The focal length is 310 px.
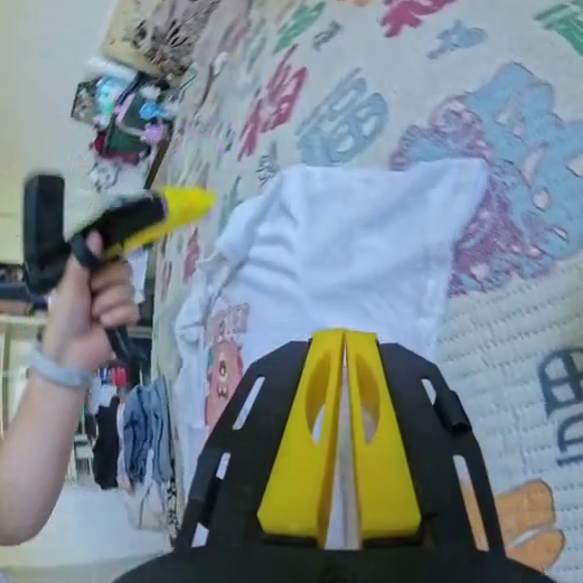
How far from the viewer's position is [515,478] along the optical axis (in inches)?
5.95

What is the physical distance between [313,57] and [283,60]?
0.482 ft

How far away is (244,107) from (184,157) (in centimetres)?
71.0

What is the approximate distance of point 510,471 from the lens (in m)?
0.155

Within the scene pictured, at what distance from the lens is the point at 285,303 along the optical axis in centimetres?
41.7

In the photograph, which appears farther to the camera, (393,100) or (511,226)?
(393,100)

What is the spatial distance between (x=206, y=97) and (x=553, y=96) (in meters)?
1.382

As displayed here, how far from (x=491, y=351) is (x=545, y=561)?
0.530ft

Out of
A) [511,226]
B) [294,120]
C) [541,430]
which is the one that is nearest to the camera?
[541,430]

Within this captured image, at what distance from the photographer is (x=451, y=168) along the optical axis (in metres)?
0.241

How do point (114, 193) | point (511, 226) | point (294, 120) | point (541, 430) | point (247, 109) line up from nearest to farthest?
1. point (541, 430)
2. point (511, 226)
3. point (294, 120)
4. point (247, 109)
5. point (114, 193)

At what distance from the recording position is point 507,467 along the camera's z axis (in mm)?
158

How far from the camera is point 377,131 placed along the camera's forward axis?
1.070 feet

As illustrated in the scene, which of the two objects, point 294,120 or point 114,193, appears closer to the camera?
point 294,120

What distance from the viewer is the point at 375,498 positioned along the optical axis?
5.5cm

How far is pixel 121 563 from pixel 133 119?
400.9 centimetres

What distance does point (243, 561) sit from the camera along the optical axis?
43 millimetres

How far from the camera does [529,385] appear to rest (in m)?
0.161

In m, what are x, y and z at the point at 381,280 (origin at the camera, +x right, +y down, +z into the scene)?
(0.083, -0.012, 0.287)

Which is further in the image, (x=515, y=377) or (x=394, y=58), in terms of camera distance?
(x=394, y=58)

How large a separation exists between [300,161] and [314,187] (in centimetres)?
7.4

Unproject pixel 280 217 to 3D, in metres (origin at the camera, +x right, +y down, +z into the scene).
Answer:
(-0.018, -0.108, 0.463)

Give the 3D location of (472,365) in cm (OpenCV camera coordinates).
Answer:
(13.1, 5.1, 19.8)
